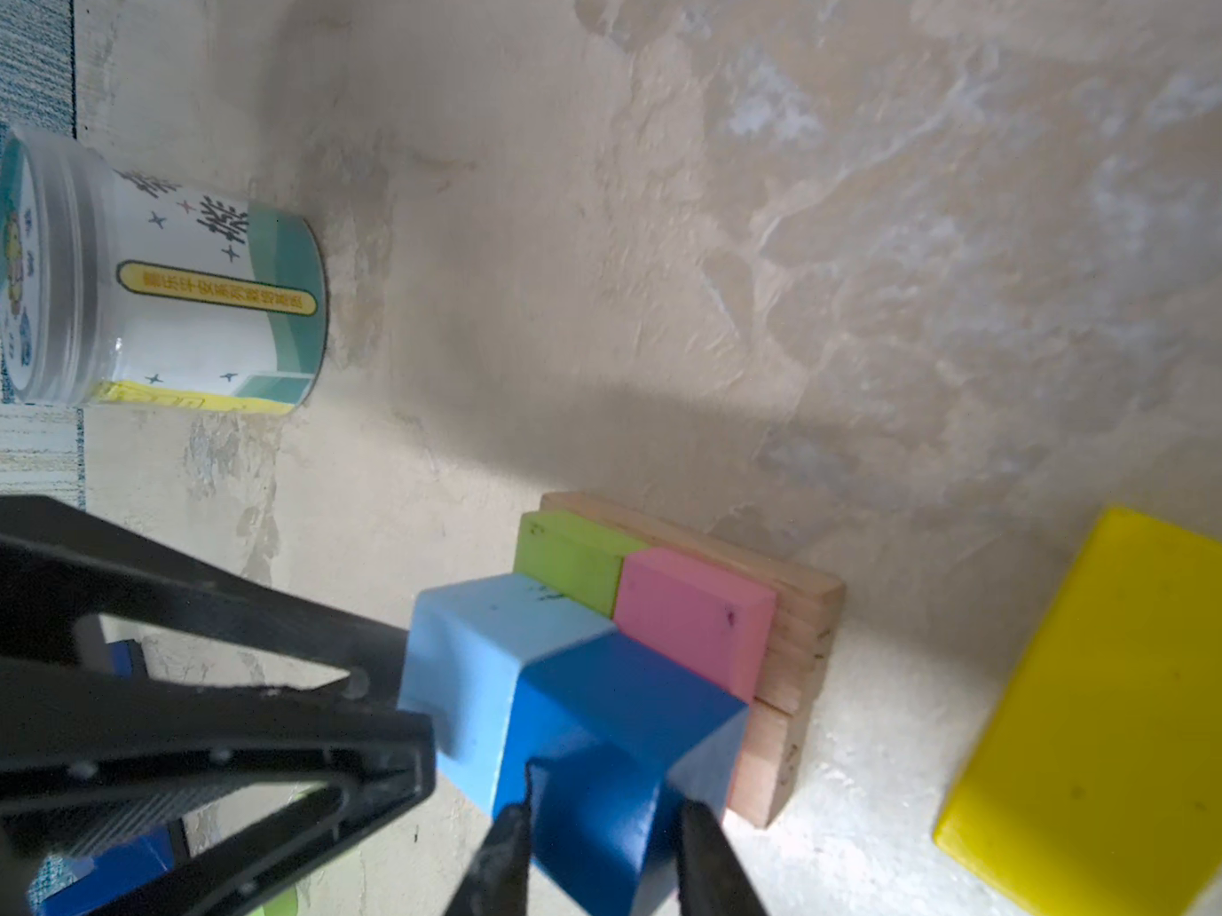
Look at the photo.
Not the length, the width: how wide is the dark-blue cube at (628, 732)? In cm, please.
3.1 centimeters

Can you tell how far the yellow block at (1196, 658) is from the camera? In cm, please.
8.2 centimeters

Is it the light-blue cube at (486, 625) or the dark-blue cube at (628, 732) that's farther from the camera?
the light-blue cube

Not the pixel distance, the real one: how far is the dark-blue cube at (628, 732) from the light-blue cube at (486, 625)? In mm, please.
35 millimeters

